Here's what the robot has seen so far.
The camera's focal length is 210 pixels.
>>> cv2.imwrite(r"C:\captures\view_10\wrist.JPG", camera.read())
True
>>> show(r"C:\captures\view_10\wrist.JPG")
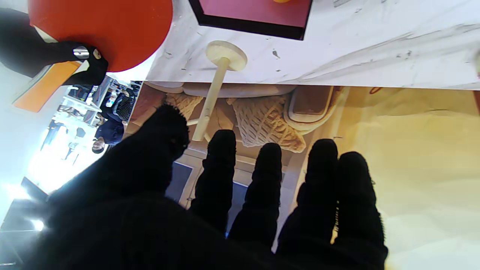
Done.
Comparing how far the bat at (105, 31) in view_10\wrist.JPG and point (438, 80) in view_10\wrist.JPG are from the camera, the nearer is the bat at (105, 31) in view_10\wrist.JPG.
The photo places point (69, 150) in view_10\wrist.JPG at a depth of 281.3 cm.
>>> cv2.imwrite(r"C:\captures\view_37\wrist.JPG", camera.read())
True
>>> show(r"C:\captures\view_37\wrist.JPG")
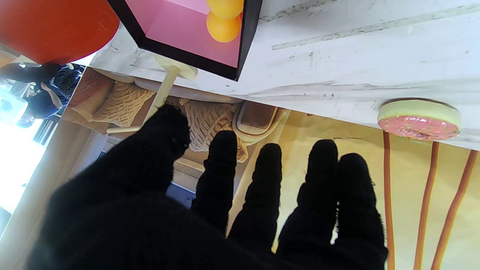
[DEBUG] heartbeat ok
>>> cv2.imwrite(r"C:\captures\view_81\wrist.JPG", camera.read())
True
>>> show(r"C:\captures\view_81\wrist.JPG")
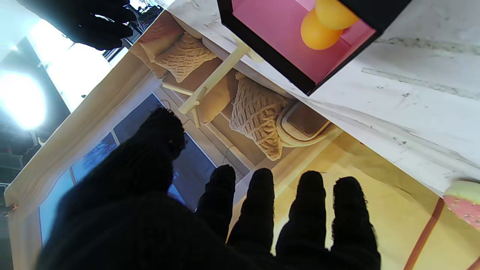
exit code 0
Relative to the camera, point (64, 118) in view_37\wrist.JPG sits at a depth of 81.9 cm.
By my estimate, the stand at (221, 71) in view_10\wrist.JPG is 42.8 cm from the camera.
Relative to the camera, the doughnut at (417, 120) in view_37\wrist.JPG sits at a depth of 27.7 cm.
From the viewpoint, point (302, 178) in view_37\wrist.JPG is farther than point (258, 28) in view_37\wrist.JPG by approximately 22.6 cm.
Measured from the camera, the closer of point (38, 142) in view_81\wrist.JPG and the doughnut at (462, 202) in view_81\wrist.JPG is the doughnut at (462, 202) in view_81\wrist.JPG.
